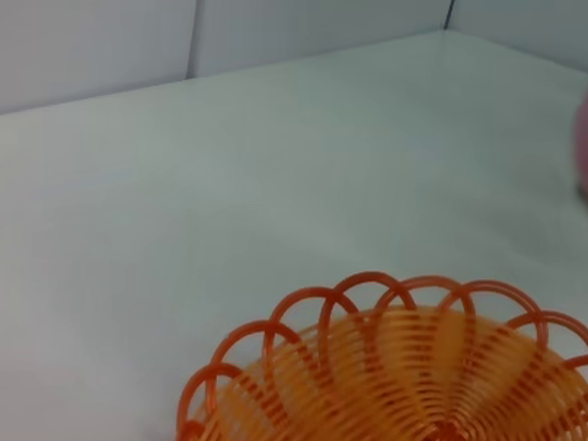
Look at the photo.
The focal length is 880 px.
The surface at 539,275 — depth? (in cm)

44.6

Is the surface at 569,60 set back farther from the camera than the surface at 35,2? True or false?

true

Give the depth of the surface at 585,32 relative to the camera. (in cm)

82.1

